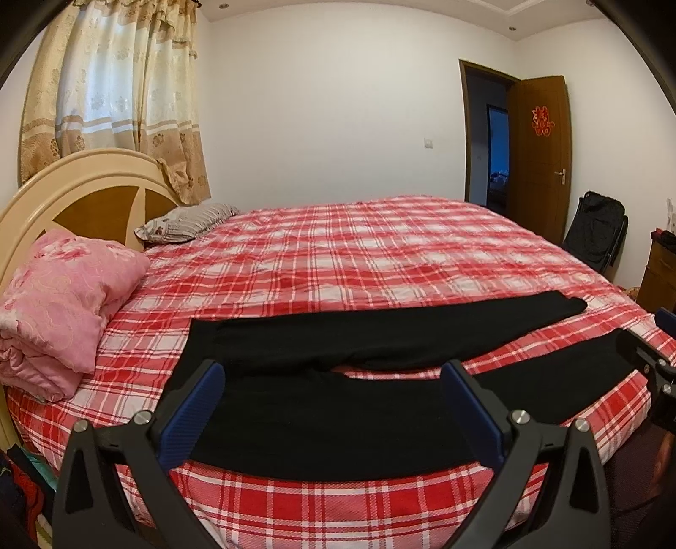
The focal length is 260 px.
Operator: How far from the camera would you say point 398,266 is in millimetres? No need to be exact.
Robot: About 685 millimeters.
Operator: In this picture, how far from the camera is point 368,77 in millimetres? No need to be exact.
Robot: About 1768 millimeters.
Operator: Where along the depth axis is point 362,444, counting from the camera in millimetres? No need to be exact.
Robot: About 255 millimeters.
